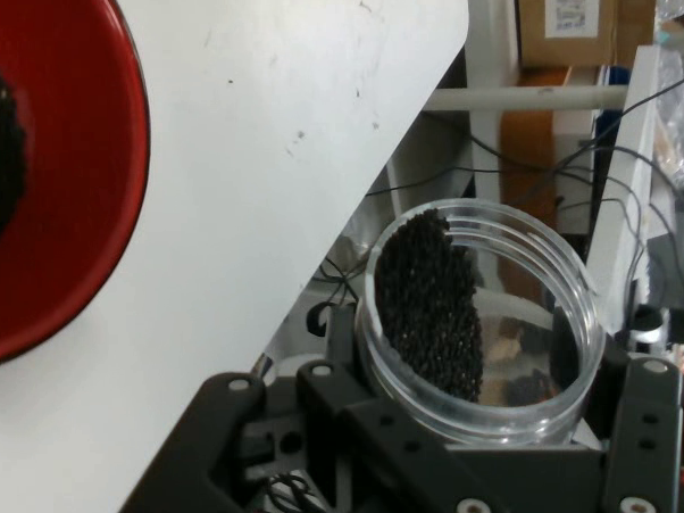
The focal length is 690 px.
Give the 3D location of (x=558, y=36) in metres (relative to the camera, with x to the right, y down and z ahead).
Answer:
(0.424, -0.430, 1.357)

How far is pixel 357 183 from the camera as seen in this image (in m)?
0.602

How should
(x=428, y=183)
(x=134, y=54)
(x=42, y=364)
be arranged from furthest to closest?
(x=428, y=183) > (x=42, y=364) > (x=134, y=54)

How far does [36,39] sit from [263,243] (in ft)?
0.774

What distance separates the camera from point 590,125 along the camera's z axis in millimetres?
1305

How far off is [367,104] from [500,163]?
822mm

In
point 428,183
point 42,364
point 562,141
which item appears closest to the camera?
point 42,364

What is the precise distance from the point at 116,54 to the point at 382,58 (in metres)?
0.384

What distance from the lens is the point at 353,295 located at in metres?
0.890

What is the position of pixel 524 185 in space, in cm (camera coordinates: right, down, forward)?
(36.6, -14.2, 138.3)

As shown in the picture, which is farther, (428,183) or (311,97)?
(428,183)

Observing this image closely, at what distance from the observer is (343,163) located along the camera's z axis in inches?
22.57

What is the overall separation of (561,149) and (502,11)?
27.8 centimetres

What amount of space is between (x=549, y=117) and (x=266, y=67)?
936 millimetres

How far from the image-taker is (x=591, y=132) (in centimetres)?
130.4

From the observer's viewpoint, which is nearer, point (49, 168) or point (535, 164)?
point (49, 168)

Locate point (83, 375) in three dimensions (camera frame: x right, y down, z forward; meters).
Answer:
(-0.131, 0.061, 0.353)

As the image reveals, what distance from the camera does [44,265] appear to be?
0.890 ft

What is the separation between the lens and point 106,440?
37.2 cm

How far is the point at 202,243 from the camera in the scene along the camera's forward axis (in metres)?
0.422

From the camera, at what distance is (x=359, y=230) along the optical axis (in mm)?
1770

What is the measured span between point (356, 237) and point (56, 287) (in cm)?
151.8
